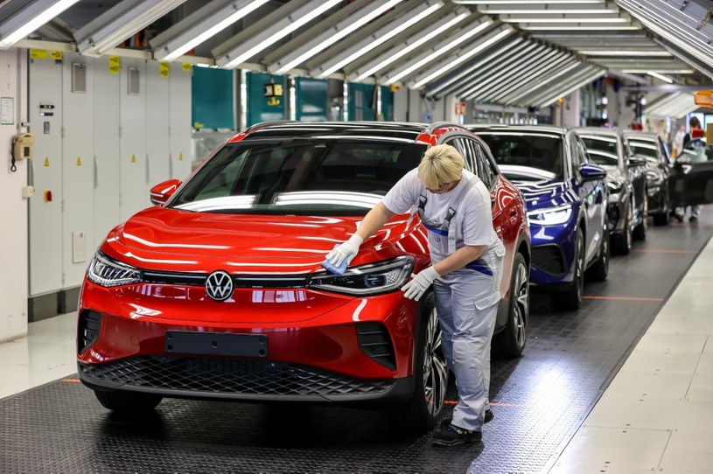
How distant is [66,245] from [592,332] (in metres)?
4.60

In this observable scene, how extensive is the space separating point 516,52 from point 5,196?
14.0 m

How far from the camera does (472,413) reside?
534 centimetres

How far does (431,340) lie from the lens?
5.42 metres

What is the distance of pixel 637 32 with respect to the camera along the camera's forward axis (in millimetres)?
19250

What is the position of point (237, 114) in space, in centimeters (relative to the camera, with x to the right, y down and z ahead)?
(-142, -147, 1319)

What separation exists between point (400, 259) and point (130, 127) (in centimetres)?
599

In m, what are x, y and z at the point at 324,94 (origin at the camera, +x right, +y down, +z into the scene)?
(-0.46, -2.00, 15.55)

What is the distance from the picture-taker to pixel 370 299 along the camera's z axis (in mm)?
4957

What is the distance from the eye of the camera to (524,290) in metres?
7.48

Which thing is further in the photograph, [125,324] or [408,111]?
[408,111]

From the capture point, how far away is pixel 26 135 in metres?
8.30

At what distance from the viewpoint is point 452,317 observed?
5.31 m

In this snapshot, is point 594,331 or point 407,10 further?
point 407,10

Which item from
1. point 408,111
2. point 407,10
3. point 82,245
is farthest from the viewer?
point 408,111

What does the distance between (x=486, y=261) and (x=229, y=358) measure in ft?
4.29

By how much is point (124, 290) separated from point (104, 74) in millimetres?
5429

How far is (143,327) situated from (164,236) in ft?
1.77

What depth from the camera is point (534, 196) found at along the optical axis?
9.52 meters

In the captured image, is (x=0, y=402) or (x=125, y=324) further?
(x=0, y=402)

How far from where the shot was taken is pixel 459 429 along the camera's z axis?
5.33 metres

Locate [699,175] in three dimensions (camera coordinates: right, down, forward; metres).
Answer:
(4.78, -0.86, 15.40)

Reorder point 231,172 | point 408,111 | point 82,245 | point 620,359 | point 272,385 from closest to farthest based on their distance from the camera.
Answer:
point 272,385 < point 231,172 < point 620,359 < point 82,245 < point 408,111
